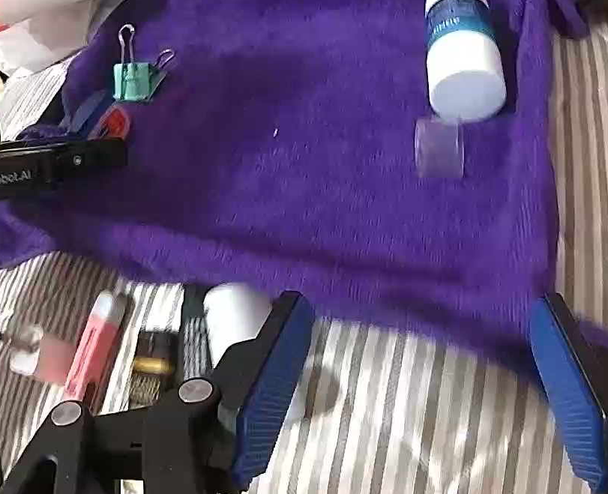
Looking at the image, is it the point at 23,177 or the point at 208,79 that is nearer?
the point at 23,177

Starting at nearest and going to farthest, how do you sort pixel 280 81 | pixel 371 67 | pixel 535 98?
pixel 535 98
pixel 371 67
pixel 280 81

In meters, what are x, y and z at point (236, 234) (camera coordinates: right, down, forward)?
(-0.033, -0.006, 0.223)

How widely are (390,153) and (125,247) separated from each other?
133 millimetres

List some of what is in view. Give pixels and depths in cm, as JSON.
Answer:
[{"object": "white bottle", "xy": [462, 52], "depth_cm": 18.2}]

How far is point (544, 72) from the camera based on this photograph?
16.8cm

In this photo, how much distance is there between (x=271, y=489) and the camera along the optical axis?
0.554 feet

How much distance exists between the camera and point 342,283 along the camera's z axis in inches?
6.15

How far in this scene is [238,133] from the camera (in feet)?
0.836

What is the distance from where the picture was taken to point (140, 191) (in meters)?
0.263

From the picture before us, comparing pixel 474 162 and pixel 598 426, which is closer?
pixel 598 426

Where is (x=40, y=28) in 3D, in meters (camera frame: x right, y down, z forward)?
(-0.268, -0.189, 0.356)

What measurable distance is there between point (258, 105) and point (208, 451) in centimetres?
21.9

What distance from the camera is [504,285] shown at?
13.4cm

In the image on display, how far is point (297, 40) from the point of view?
277 mm

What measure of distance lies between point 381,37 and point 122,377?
237mm

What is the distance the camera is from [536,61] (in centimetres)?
17.2

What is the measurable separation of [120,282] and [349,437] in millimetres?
148
